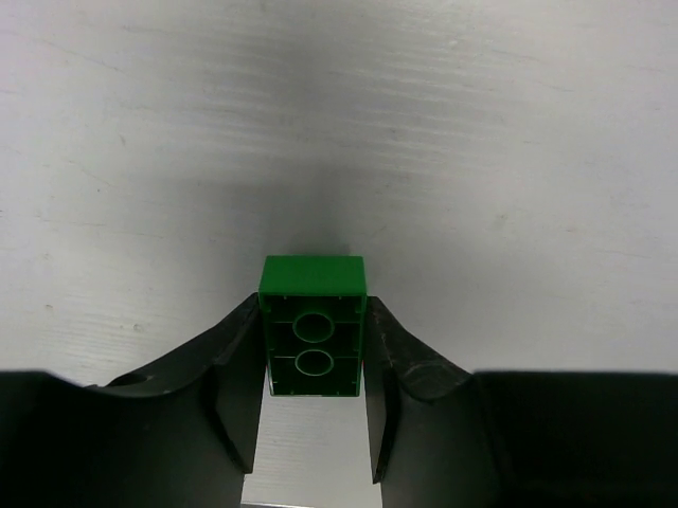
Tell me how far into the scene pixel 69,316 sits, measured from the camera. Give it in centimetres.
Approximately 16.5 cm.

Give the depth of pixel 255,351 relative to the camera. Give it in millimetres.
Pixel 255,351 sits about 116 mm away.

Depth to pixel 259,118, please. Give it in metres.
Roughly 0.122 m.

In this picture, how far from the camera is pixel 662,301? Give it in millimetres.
Approximately 158 mm.

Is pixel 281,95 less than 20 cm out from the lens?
yes

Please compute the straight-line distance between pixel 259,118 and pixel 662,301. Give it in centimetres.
They're about 16.3 cm apart.

